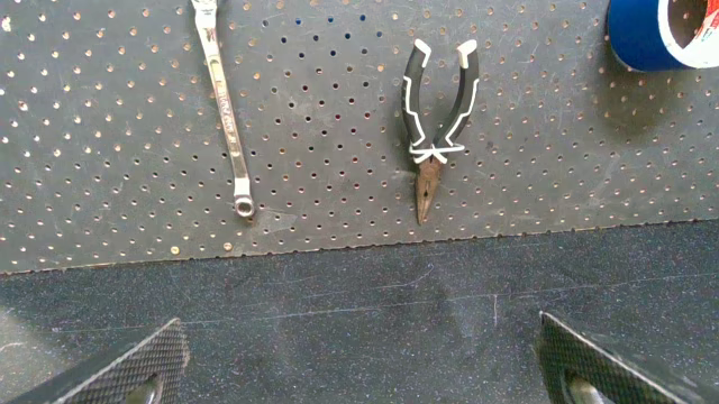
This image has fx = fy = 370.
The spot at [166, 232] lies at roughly 35cm from the camera.
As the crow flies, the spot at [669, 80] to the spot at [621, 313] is 21cm.
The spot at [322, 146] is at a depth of 33cm.
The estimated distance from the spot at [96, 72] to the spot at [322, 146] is 20cm.
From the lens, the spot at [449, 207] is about 36cm away.
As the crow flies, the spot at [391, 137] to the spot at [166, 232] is 24cm.
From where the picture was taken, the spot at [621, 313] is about 28cm away.
